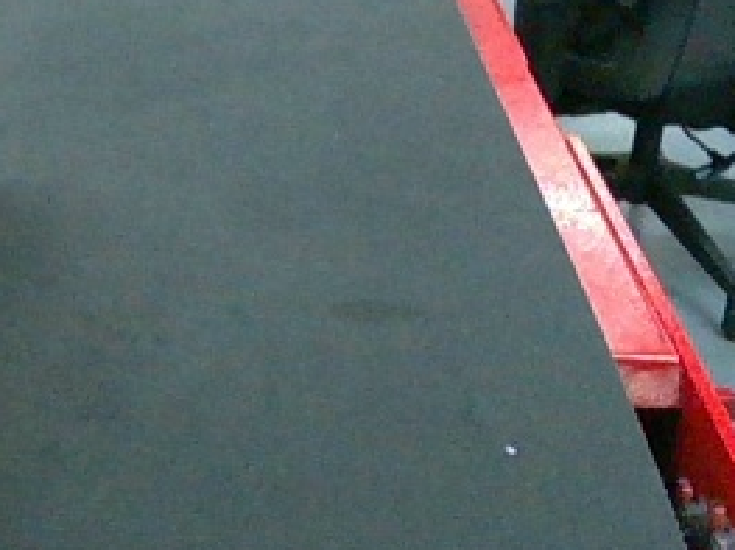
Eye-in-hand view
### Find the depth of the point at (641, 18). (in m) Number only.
1.761

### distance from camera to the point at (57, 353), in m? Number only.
0.470

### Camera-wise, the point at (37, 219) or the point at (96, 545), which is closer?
point at (96, 545)

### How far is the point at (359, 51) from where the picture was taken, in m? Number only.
0.796

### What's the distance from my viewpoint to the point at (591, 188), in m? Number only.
0.638

